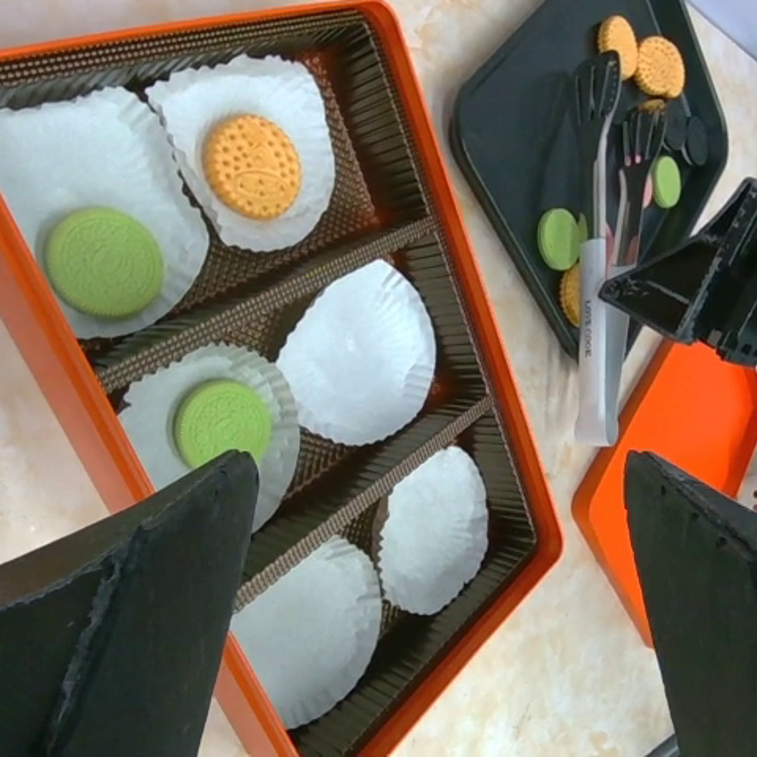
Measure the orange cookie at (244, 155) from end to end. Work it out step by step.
Actual span ~ 4.7 cm
Endpoints: (222, 122), (283, 212)
Span in pixels = sqrt((283 - 222)**2 + (212 - 122)**2) = 109 px
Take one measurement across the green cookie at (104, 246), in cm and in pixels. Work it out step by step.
Actual span ~ 4.4 cm
Endpoints: (104, 208), (104, 317)
Span in pixels = 317 - 208 = 109 px
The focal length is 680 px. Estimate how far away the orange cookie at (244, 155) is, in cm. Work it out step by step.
Distance = focal length * actual span / span in pixels = 680 * 4.7 / 109 = 29.3 cm
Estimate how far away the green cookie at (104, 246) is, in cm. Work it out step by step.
Distance = focal length * actual span / span in pixels = 680 * 4.4 / 109 = 27.4 cm
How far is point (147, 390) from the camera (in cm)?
28.5
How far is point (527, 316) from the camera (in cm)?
48.1
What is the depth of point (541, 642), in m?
0.49
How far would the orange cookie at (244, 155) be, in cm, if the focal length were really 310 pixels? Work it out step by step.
Distance = focal length * actual span / span in pixels = 310 * 4.7 / 109 = 13.4 cm
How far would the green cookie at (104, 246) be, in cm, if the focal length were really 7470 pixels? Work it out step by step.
Distance = focal length * actual span / span in pixels = 7470 * 4.4 / 109 = 301.5 cm
